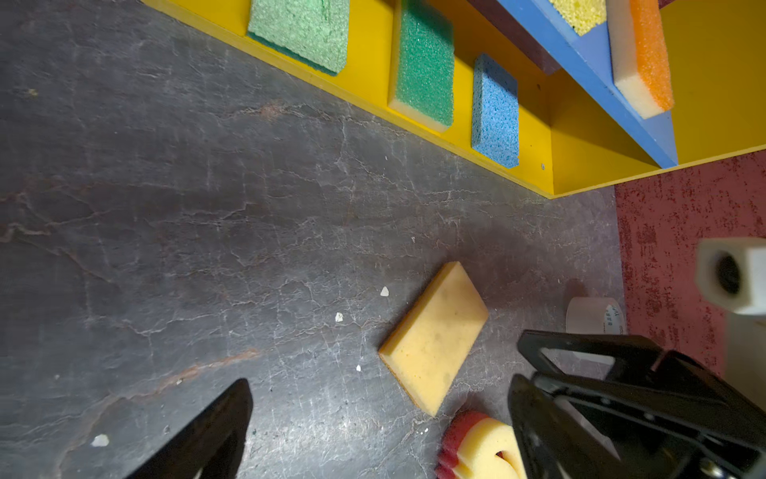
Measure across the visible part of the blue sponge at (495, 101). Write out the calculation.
Physical span: about 12.2 cm
Endpoints: (495, 62), (495, 161)
Apparent span = 161 - 62 = 99 px
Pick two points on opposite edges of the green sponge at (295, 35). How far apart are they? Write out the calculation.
Physical span: about 7.4 cm
Endpoints: (248, 35), (347, 37)
Apparent span = sqrt((347 - 248)^2 + (37 - 35)^2) = 99 px
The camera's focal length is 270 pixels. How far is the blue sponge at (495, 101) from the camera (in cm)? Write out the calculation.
Distance from the camera = focal length * physical span / apparent span = 270 * 12.2 / 99 = 33.3 cm
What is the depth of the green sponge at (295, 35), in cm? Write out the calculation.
Distance from the camera = focal length * physical span / apparent span = 270 * 7.4 / 99 = 20.2 cm
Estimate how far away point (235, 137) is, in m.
0.19
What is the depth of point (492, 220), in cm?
34.8
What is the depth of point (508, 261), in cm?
35.6
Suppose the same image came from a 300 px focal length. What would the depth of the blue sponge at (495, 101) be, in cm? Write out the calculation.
Distance from the camera = focal length * physical span / apparent span = 300 * 12.2 / 99 = 37.0 cm
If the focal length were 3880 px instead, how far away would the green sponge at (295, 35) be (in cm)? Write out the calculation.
Distance from the camera = focal length * physical span / apparent span = 3880 * 7.4 / 99 = 290.0 cm
